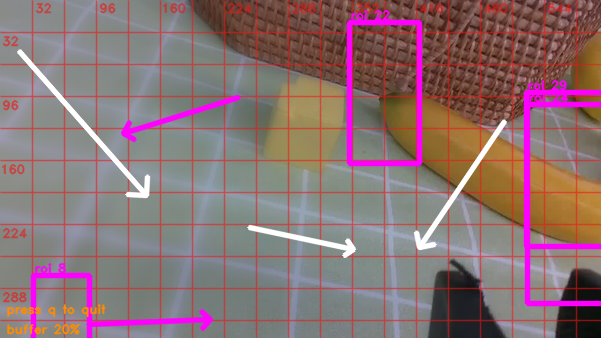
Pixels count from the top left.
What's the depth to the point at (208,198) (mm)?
~250mm
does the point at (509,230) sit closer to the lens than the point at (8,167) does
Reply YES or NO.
NO
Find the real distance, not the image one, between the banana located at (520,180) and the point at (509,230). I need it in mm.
~41mm
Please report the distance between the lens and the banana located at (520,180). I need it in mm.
~280mm
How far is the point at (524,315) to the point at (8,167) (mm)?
~252mm
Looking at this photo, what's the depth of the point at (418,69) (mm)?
~327mm
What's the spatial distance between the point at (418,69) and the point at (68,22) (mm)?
~208mm
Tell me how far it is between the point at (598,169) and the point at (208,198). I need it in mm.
~276mm
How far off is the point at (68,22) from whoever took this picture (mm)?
~308mm
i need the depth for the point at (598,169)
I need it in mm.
~363mm
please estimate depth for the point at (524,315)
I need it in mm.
~267mm
